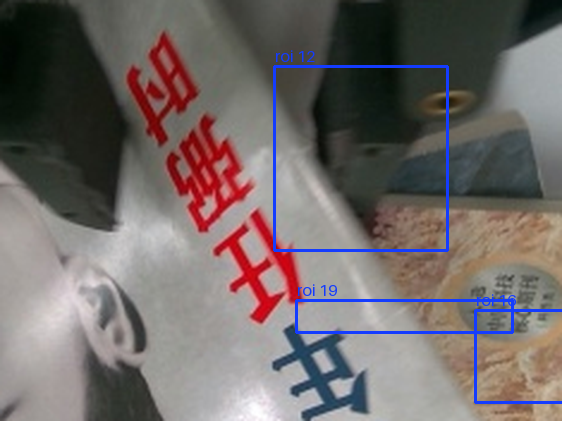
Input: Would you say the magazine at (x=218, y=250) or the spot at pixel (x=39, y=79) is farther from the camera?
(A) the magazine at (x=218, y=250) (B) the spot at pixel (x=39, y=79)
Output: (A) the magazine at (x=218, y=250)
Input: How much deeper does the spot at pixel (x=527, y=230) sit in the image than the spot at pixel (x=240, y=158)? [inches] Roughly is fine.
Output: 1in
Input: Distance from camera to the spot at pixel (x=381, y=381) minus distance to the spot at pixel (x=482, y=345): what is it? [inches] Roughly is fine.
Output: -2in
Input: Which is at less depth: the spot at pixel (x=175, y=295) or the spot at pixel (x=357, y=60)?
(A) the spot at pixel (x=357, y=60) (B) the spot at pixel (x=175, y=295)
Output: (A) the spot at pixel (x=357, y=60)
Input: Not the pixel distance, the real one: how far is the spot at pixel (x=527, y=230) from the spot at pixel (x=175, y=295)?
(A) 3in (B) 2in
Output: (A) 3in
